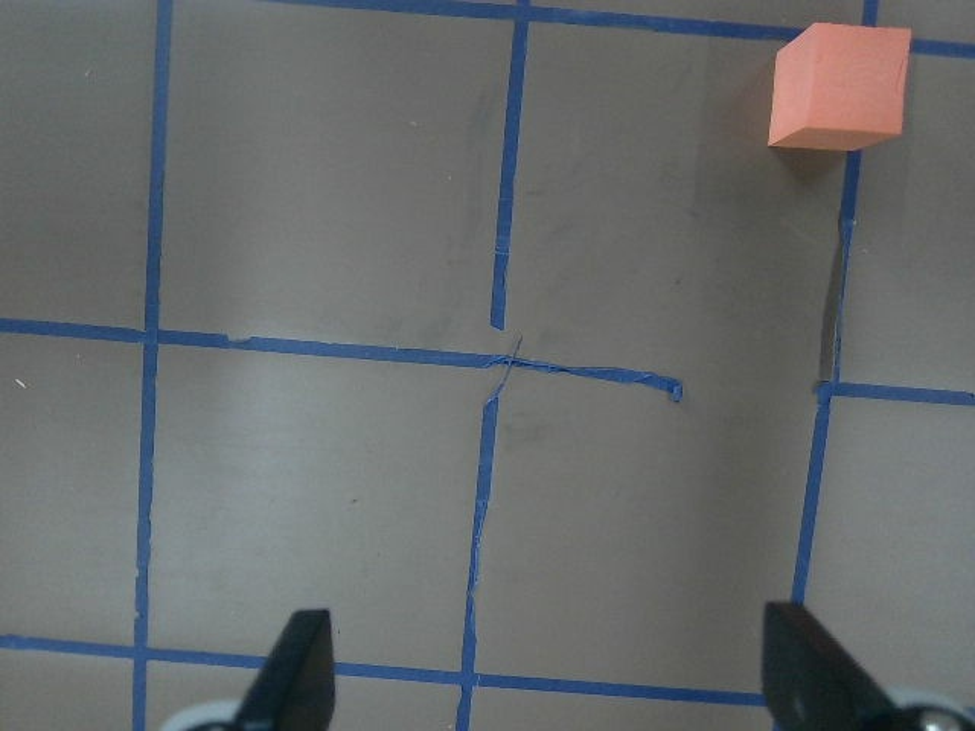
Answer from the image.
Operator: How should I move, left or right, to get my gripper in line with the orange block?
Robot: right
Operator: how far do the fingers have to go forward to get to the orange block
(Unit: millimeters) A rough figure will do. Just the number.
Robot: 289
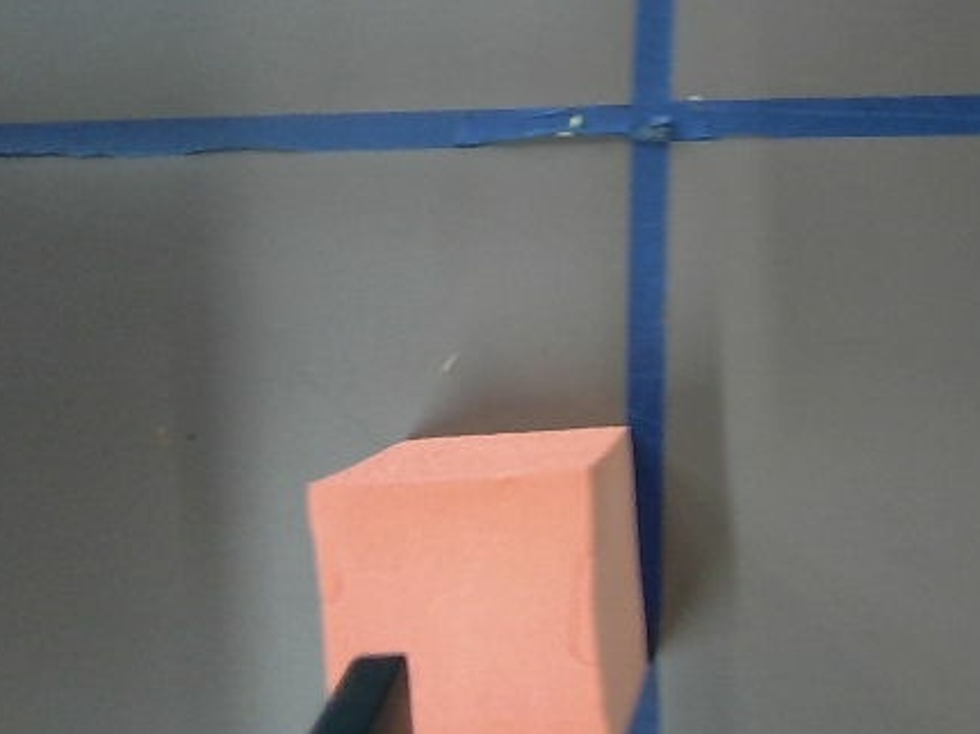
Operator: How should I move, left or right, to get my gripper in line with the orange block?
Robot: left
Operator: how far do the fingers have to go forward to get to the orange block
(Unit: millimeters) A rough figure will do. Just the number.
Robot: 58
